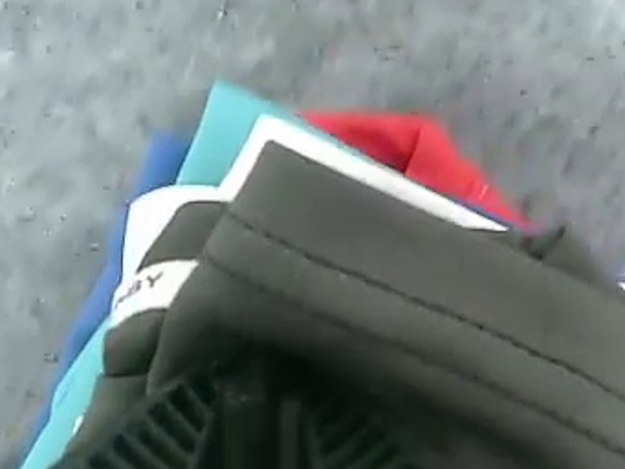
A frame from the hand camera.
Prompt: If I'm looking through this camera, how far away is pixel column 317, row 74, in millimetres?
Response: About 201 millimetres from the camera.

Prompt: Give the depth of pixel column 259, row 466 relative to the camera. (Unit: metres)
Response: Depth: 0.121 metres.

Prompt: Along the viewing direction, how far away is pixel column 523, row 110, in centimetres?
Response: It's about 21.1 centimetres away.

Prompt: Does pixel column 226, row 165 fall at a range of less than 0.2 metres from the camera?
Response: Yep.

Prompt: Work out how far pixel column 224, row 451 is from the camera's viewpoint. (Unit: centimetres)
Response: I'd say 11.7 centimetres.

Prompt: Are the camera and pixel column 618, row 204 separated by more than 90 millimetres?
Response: Yep.

